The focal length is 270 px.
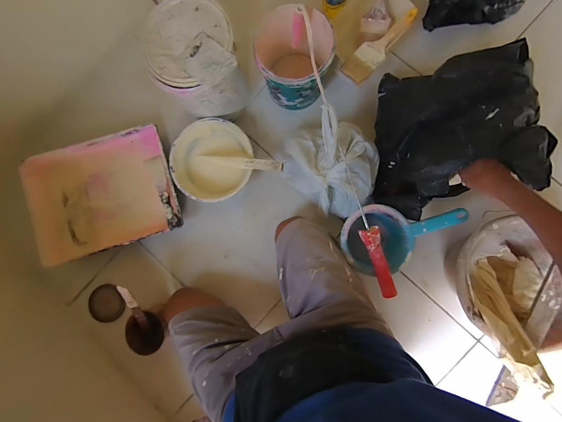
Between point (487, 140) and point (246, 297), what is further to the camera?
point (246, 297)

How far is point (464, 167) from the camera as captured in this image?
471 millimetres

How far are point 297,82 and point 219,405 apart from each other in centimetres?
61.8

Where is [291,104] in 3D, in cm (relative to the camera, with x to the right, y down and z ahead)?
(2.5, -26.7, 67.1)

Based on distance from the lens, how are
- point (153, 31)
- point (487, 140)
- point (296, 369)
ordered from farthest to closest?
point (153, 31) > point (487, 140) > point (296, 369)

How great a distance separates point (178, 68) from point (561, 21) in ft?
2.976

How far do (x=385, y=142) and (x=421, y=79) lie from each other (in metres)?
0.138

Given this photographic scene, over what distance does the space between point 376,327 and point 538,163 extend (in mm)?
375

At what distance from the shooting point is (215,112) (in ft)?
2.107

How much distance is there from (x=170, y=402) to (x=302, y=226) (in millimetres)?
611

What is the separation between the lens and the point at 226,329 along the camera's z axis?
54.3 centimetres

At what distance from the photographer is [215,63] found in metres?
0.506

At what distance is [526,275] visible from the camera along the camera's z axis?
0.553 metres

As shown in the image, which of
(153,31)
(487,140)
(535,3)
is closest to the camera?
(487,140)

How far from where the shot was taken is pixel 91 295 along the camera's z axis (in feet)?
2.344

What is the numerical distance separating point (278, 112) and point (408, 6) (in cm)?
37.9

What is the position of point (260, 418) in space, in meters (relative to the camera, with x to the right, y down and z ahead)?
(-0.026, 0.262, 0.339)

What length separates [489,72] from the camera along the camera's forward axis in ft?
1.510

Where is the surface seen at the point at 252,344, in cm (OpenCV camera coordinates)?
(-5.4, 25.0, 50.3)

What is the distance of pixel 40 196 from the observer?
69.2cm

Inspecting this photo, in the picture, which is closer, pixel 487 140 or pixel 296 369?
pixel 296 369

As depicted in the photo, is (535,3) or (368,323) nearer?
(368,323)

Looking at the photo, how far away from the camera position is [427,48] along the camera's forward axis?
70.2 centimetres
